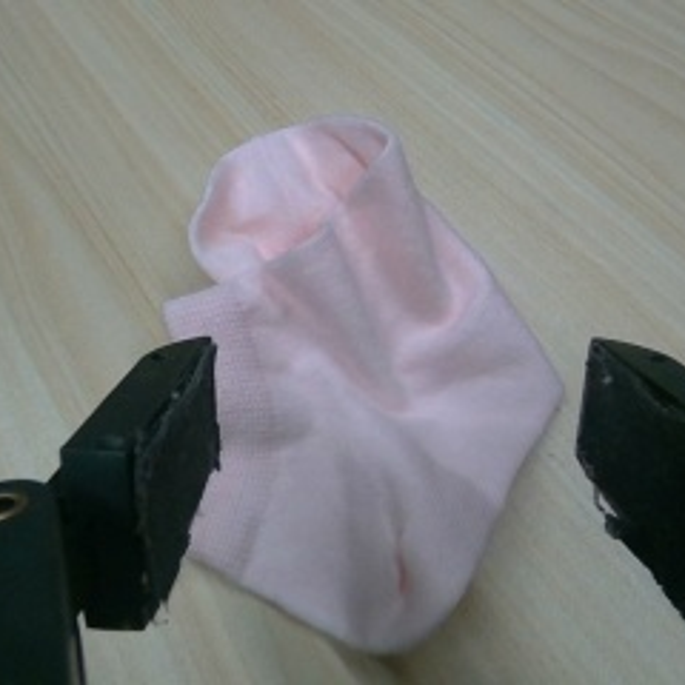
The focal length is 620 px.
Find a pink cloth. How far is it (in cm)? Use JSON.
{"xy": [389, 383], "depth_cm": 16.0}
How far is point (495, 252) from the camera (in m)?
0.184
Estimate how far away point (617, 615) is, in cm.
13.7
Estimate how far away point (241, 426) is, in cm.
16.0
